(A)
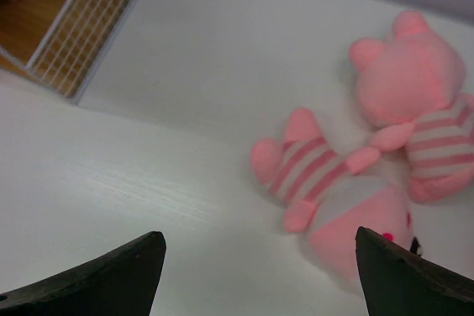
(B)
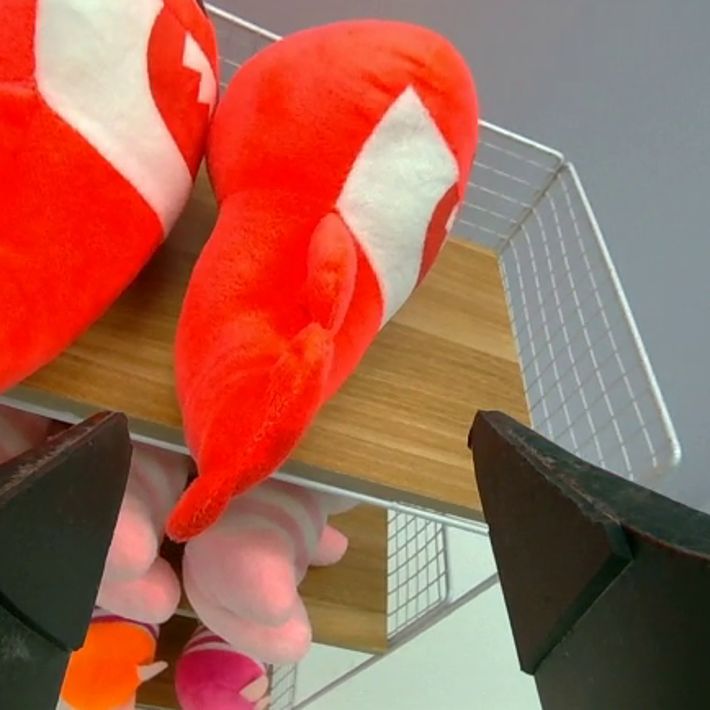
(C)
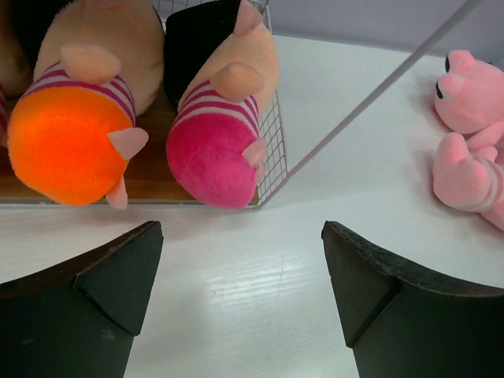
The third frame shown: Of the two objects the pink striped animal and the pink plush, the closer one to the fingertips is the pink plush.
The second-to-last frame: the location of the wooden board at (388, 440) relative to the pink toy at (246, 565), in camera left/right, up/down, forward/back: 0.062 m right, 0.060 m up and 0.024 m back
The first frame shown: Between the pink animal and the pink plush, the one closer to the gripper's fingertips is the pink animal.
